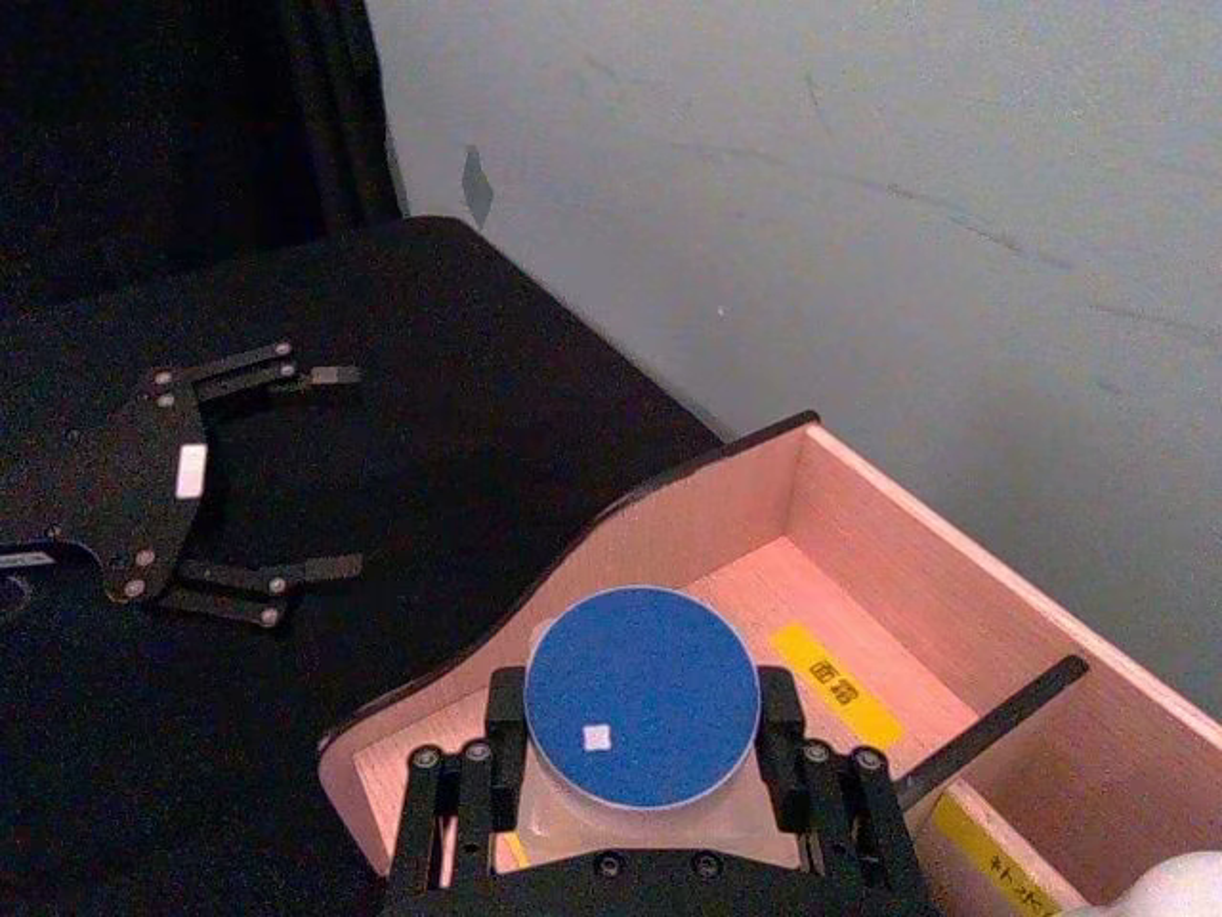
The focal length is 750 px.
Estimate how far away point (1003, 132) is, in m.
0.255
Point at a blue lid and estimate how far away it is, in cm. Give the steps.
Pixel: (644, 698)
Opposite edges: (524, 699), (760, 699)
Apparent size = 760 - 524 = 236 px
Physical size ≈ 4.6 cm
Depth = focal length · physical size / apparent size = 750 · 4.6 / 236 = 14.6 cm
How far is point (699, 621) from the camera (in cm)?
15.4
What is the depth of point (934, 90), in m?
0.271
